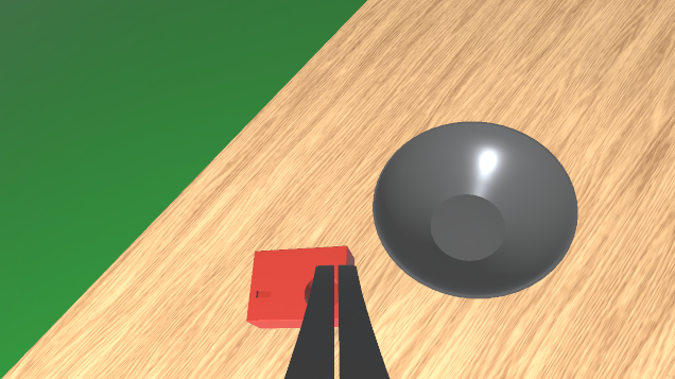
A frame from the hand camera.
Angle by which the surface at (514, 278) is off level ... 50°
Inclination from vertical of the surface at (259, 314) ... 88°
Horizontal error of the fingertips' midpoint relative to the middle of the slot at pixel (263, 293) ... 5.5 inches
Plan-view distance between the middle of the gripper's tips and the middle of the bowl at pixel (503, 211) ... 5.5 inches
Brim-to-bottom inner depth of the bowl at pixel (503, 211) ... 2.1 inches
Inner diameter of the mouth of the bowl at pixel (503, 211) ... 6.3 inches
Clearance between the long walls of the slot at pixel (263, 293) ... 0.3 inches
